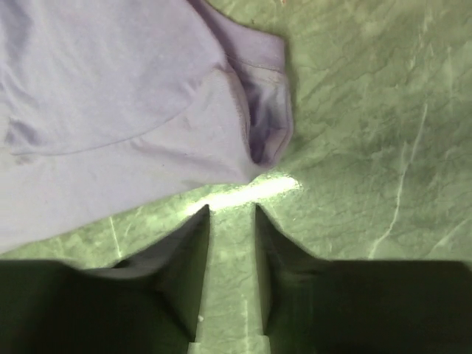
Q1. I need the distance from the fingertips to the lavender cloth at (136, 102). I need it in cm. Number only.
A1. 11.8

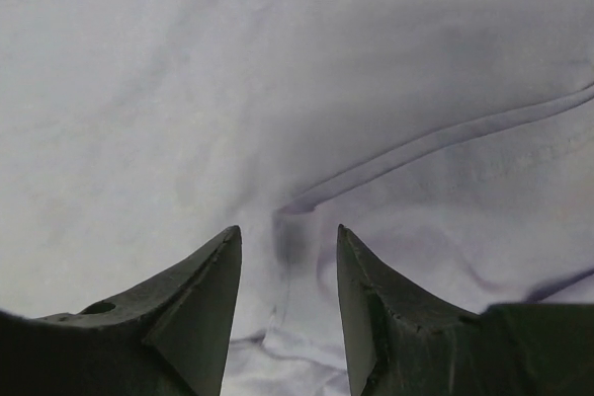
Q2. I need the distance from the fingertips to the cloth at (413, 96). I need it in cm. Number only.
A2. 9.0

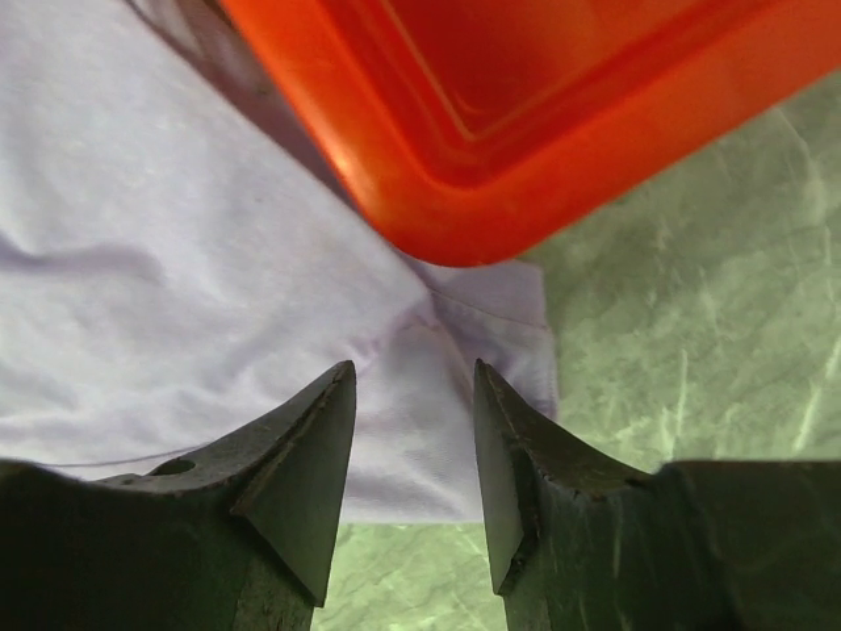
Q3. I need the distance from the fingertips to the cloth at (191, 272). I need it in cm. Number only.
A3. 8.2

